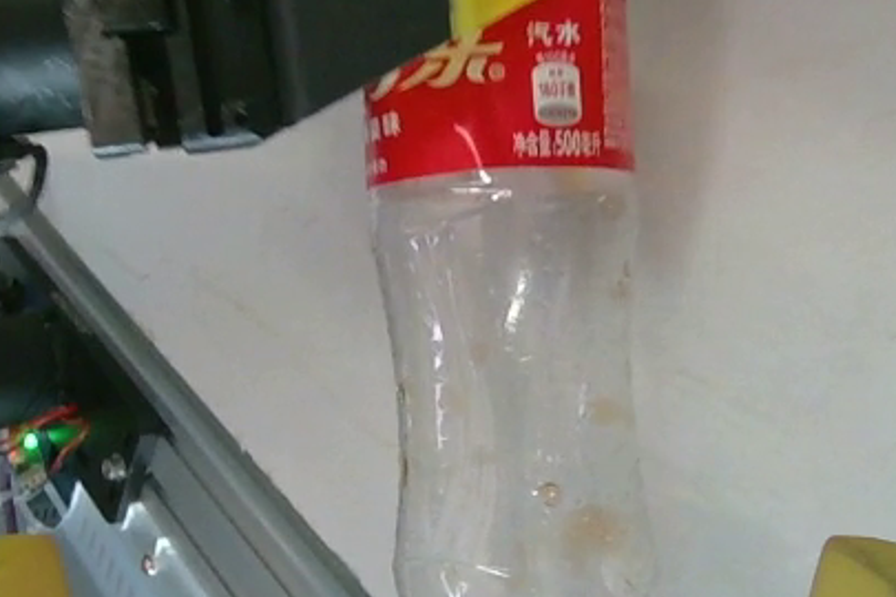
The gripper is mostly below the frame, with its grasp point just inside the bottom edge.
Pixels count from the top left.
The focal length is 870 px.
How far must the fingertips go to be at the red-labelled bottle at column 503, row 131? 11.0 cm
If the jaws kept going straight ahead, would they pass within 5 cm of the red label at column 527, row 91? yes
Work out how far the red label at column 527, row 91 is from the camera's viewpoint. 18.3 cm
